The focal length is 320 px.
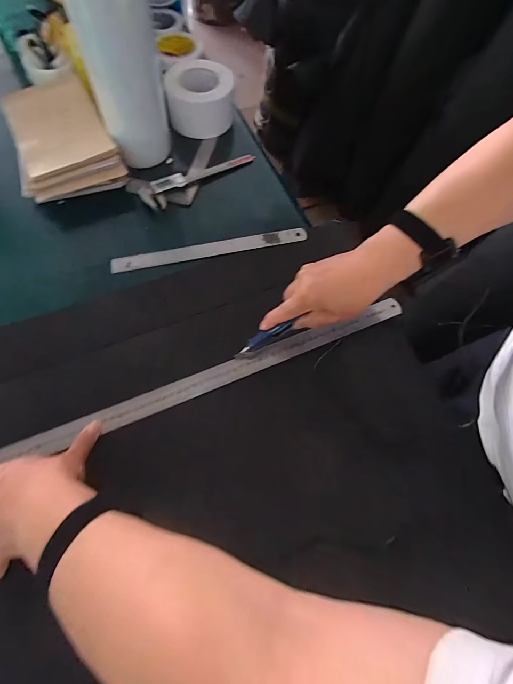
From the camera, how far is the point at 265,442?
0.422 meters

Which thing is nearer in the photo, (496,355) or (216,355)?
(216,355)

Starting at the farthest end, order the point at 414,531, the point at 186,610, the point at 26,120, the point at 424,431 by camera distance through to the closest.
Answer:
the point at 26,120
the point at 424,431
the point at 414,531
the point at 186,610

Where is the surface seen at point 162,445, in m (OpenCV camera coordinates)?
(-0.119, 0.119, 0.402)

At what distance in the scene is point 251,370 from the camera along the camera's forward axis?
45.3 centimetres

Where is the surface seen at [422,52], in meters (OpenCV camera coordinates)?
(0.549, -0.977, 0.958)

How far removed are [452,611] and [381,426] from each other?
0.166 meters

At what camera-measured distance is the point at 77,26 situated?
349 millimetres

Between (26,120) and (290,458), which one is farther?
(26,120)

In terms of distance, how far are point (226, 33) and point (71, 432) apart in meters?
2.748

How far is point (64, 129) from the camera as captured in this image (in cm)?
48.6

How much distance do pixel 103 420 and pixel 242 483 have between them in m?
0.189

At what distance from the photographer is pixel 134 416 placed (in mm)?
413

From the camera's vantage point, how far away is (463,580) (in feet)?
1.097

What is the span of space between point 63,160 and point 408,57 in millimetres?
1189

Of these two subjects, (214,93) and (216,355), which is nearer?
(216,355)

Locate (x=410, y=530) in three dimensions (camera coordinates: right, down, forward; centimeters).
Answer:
(15.1, 18.1, 36.7)

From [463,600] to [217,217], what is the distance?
1.839 feet

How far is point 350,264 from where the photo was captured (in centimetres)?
35.4

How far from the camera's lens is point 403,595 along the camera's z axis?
32.6 centimetres

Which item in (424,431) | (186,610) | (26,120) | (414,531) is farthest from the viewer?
(26,120)

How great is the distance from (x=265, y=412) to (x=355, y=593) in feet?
0.618

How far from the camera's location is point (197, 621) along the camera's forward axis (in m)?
0.187
